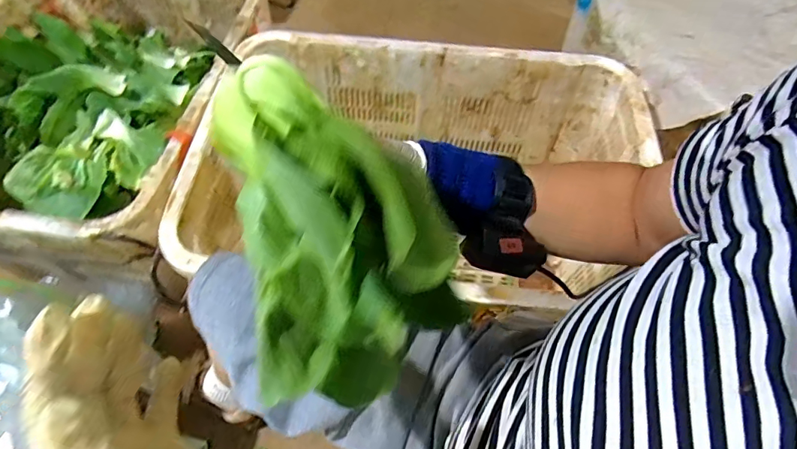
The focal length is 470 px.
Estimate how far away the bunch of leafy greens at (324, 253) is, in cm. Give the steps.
Edge pixels: (284, 59), (348, 407)
Real span ≈ 20.2 cm
Span in pixels = sqrt((348 - 284)^2 + (407 - 59)^2) = 354 px
Depth = focal length * real span / span in pixels = 470 * 20.2 / 354 = 26.8 cm
